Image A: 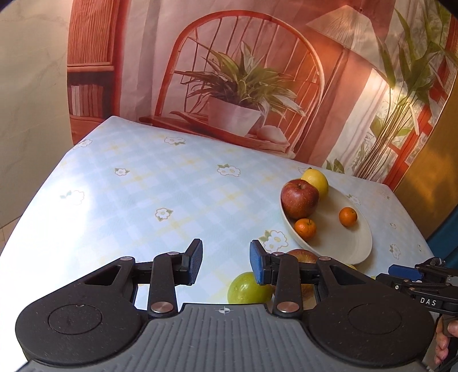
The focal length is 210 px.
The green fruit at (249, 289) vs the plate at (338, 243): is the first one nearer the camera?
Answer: yes
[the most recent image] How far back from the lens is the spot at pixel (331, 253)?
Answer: 30.0 cm
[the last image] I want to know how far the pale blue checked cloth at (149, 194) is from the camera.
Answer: 30.5 cm
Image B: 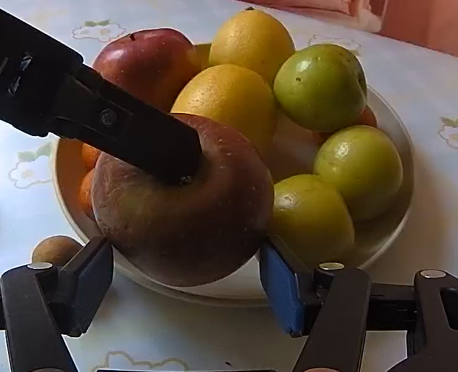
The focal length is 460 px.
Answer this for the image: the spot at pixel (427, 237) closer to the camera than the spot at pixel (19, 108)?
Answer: no
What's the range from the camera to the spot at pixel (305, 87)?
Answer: 22.0 cm
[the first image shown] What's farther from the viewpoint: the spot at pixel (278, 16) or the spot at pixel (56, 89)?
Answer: the spot at pixel (56, 89)
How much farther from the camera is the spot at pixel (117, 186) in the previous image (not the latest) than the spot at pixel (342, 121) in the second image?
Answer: 7.6 cm
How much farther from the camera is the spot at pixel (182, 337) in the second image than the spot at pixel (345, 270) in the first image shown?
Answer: 11.8 cm
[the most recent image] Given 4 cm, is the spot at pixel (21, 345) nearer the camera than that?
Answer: no
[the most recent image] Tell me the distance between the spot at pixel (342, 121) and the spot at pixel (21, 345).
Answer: 19.2 cm
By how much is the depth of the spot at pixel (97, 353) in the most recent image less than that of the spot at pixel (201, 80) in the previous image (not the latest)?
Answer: 29.1 cm
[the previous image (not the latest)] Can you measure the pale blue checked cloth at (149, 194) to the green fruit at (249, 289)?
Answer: 19.8 cm
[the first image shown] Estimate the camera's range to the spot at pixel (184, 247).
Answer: 25.7 cm
